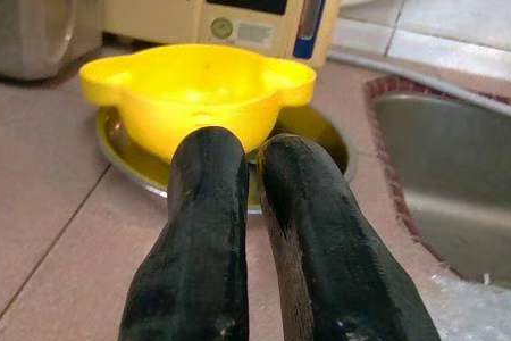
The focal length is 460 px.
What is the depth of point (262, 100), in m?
0.25
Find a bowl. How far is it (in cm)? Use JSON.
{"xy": [193, 82], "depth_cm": 32.8}
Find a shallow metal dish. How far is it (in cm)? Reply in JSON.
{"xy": [309, 117], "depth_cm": 33.1}
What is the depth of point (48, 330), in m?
0.19
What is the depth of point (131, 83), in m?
0.29
